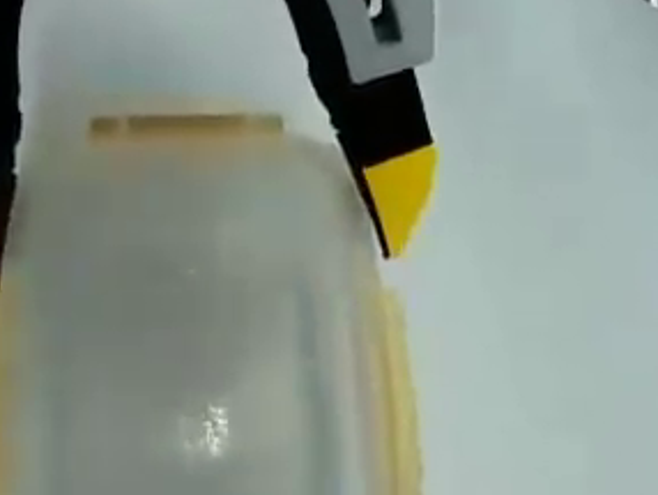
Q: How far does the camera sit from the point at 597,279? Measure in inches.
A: 10.9 inches
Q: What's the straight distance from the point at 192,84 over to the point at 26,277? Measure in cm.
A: 16.0 centimeters
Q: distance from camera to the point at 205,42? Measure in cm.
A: 27.5 centimeters
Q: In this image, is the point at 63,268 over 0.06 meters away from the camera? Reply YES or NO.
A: YES
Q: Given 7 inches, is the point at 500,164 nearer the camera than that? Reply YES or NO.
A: NO
